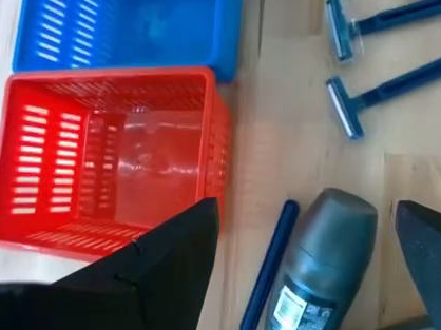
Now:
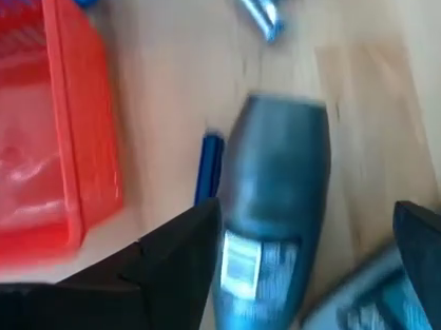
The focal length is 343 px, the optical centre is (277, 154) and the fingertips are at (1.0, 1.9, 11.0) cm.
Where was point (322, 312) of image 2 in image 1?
out of view
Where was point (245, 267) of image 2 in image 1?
[293, 308]
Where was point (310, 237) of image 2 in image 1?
[342, 307]
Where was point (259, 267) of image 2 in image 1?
[302, 312]
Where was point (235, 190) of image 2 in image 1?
[298, 258]
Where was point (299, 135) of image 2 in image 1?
[353, 233]
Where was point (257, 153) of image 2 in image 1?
[320, 238]
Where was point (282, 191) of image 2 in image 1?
[330, 270]
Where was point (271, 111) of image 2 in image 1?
[337, 210]
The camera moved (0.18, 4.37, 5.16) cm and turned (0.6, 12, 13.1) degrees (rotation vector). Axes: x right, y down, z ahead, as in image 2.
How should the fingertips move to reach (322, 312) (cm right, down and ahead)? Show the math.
Match in image 1: out of view, so can't triangulate
Depth by eye ≈ 14.7 cm
Right of the camera = (x − centre x) × depth / focal length = (322 − 277) × 14.7 / 343 = 1.9 cm
Down from the camera = (y − centre y) × depth / focal length = (312 − 154) × 14.7 / 343 = 6.8 cm
From the fingertips = (right, down, depth) − fingertips = (1.9, 6.8, 14.7) − (1.0, 1.9, 11.0) = (0.9, 4.9, 3.7) cm
Between the fingers? no
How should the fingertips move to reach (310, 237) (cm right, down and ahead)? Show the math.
Match in image 1: (342, 307)
Lens distortion: small
Without the rotation = (342, 307) rotated by (-0.6, -12, -13.1) degrees = (303, 297)
Shift in y = 297 − 237 = 60 px
Pixels from centre = 297 − 154 = 143 px
Depth = (focal length × move down − pixels from centre × move ahead) / shift = (343 × 4.37 − 143 × 5.16) / 60 = (1498.91 − 737.88) / 60 = 761.03 / 60 = 12.7 cm
Right of the camera = (x − centre x) × depth / focal length = (310 − 277) × 12.7 / 343 = 1.2 cm
Down from the camera = (y − centre y) × depth / focal length = (237 − 154) × 12.7 / 343 = 3.1 cm
From the fingertips = (right, down, depth) − fingertips = (1.2, 3.1, 12.7) − (1.0, 1.9, 11.0) = (0.2, 1.2, 1.7) cm
Between the fingers? maybe
